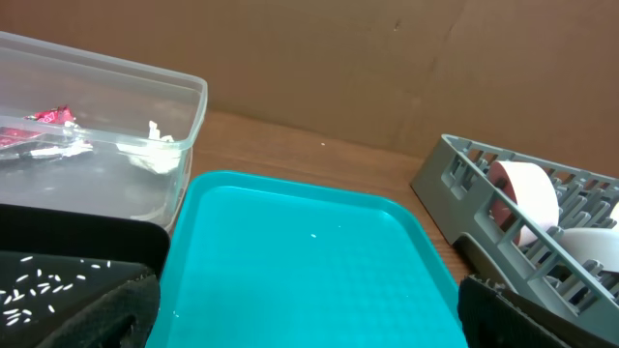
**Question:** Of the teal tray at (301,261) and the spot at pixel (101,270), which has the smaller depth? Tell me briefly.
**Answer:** Closer: the spot at pixel (101,270)

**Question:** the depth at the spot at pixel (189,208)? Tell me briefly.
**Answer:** Maybe 33.1 cm.

